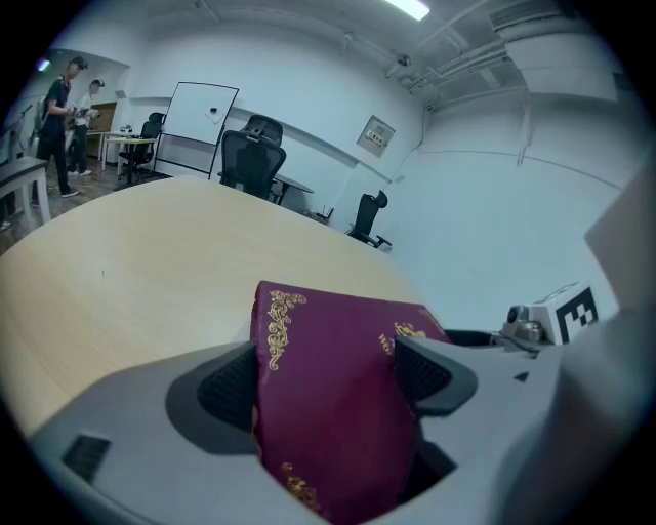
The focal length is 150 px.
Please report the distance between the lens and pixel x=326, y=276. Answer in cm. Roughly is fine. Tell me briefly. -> It's 32 cm away.
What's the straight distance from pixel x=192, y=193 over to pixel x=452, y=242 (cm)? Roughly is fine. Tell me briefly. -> Around 182 cm.
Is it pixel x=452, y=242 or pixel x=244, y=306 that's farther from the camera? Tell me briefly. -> Pixel x=452, y=242 is further away.
